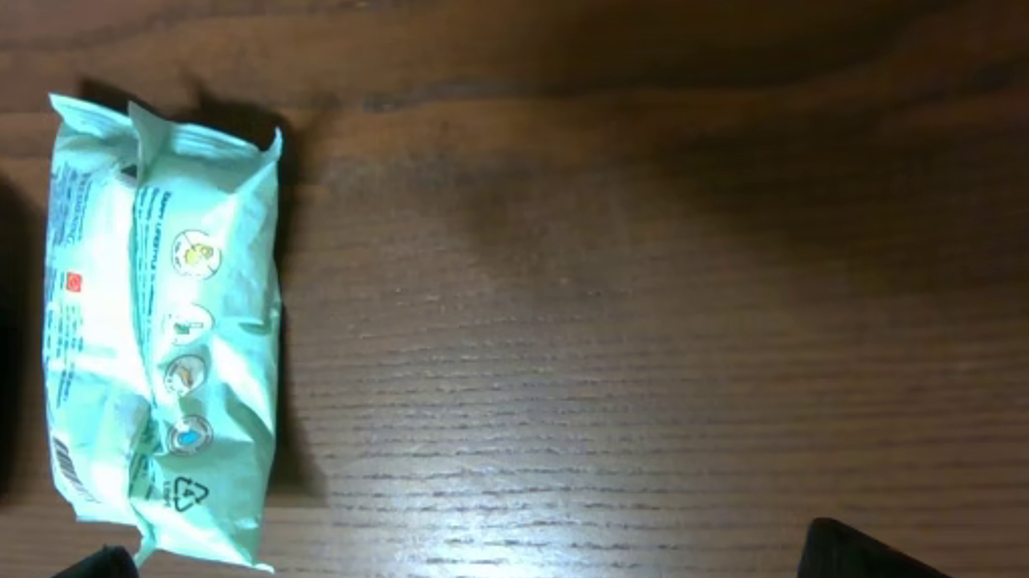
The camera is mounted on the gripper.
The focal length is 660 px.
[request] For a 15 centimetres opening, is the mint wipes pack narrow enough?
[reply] Yep
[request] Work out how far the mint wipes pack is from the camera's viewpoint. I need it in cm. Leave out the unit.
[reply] 16.7
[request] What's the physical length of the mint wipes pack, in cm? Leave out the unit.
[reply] 12.1
